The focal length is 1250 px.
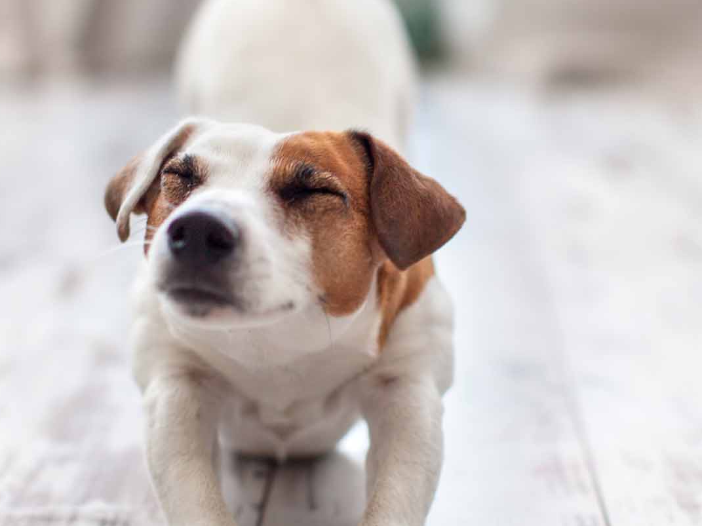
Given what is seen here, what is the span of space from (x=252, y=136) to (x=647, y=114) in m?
2.38

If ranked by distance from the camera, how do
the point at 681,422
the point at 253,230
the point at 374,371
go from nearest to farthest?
the point at 253,230, the point at 374,371, the point at 681,422

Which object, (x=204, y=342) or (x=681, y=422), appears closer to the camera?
(x=204, y=342)

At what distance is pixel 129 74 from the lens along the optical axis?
389cm

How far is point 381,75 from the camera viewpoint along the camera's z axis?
1695mm

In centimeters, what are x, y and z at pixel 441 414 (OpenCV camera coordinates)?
(9, 14, 118)

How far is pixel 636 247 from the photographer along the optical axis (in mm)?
2148

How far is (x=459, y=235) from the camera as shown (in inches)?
88.4

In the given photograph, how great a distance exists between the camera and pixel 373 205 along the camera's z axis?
1.07 m

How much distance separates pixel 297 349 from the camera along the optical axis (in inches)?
43.4

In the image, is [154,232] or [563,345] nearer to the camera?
[154,232]

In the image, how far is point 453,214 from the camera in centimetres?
110

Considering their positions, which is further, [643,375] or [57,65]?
[57,65]

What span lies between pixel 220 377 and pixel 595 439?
45 cm

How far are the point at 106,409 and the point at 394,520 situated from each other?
0.54m

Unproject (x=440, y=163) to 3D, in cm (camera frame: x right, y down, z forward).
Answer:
(19, -22, 269)

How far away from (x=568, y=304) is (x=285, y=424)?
29.0 inches

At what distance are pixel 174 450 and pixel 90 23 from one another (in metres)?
3.01

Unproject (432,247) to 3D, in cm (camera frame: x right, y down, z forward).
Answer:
(7, -1, 108)

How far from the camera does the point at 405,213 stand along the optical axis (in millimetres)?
1068

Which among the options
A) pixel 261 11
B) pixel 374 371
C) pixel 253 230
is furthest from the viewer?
pixel 261 11

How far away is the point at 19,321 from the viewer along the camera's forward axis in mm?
1780

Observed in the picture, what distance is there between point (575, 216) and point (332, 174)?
1.35 meters
